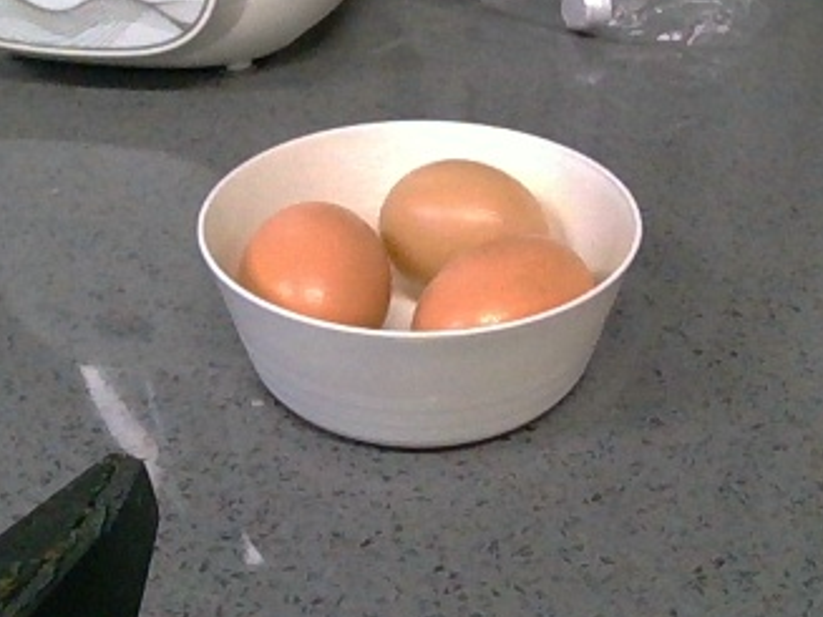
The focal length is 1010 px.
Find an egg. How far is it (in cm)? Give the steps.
Position in the image: (313, 260)
Endpoints: (248, 242), (392, 278)
Size in the image = sqrt((392 - 248)**2 + (278 - 242)**2) = 148 px
Real size ~ 4.0 cm
Distance from the camera = focal length * real size / size in the image = 1010 * 4.0 / 148 = 27.3 cm
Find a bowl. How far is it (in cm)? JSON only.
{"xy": [391, 386], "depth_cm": 23.6}
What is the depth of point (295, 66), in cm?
50.3
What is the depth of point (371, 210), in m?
0.32
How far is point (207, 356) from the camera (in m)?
0.29
